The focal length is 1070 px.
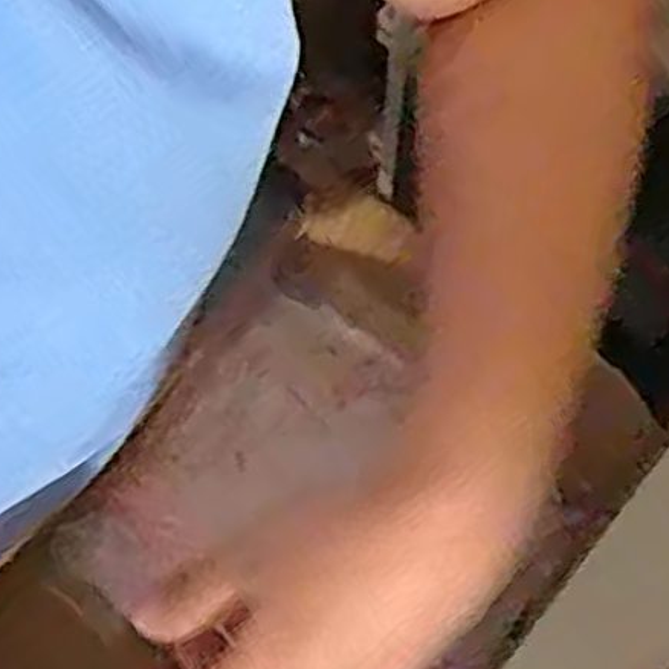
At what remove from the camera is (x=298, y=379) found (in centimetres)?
53.2

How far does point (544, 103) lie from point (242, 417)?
246 millimetres

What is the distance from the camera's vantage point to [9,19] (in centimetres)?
23.7

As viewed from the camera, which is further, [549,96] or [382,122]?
[382,122]

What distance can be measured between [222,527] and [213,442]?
0.042m

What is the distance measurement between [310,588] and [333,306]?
238 mm

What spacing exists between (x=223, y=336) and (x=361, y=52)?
0.165m

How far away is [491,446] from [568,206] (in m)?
0.085

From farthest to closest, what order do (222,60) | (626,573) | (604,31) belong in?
(626,573) > (604,31) > (222,60)

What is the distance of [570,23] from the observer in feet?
1.115

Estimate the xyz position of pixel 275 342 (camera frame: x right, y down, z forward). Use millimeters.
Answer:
(-29, 4, 534)

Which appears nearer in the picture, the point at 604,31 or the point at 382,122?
the point at 604,31

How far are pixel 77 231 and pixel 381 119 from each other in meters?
0.185

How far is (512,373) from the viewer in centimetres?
30.5

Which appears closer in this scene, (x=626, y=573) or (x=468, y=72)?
(x=468, y=72)

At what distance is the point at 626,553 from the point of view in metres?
0.412

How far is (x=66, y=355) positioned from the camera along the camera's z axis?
0.315m

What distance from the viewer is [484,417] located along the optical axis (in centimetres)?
30.0

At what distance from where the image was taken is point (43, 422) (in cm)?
32.7

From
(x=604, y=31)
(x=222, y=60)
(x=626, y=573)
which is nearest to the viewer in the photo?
(x=222, y=60)

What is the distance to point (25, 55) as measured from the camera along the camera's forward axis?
244 mm

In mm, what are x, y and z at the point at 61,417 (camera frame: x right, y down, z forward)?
(-84, 26, 332)

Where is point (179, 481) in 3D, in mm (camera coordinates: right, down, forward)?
(-75, 71, 517)
